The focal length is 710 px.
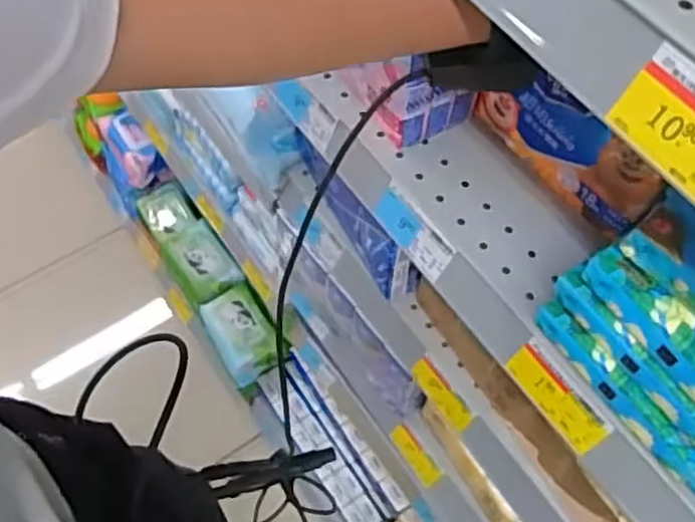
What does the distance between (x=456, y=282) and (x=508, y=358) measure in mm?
67

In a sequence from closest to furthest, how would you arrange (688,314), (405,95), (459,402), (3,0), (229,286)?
(3,0)
(688,314)
(405,95)
(459,402)
(229,286)

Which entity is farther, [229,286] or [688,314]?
[229,286]

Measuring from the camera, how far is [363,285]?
2.470ft

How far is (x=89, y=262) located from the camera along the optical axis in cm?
155.6

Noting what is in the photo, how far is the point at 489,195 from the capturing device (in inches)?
21.51

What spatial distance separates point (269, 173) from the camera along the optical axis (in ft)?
2.66

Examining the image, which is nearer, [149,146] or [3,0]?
[3,0]

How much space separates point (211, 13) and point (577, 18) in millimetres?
166

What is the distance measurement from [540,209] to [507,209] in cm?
2.7

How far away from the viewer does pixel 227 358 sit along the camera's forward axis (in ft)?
3.91

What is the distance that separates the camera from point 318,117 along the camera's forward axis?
60.1 cm

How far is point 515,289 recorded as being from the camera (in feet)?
1.66

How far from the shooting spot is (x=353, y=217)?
70.9cm

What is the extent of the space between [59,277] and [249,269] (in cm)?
59.5

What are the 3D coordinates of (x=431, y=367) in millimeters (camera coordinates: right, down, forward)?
(84, 107, 709)

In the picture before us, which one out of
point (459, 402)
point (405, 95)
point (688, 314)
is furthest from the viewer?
point (459, 402)

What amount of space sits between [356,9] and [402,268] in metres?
0.34

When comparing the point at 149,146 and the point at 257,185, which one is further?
the point at 149,146

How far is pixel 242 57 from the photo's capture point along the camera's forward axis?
355mm

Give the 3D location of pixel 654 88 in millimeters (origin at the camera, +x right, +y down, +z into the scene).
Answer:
(127, -71, 292)

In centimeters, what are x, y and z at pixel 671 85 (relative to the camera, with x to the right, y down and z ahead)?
(13.1, -7.1, 28.7)

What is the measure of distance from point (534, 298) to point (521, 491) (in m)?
0.28
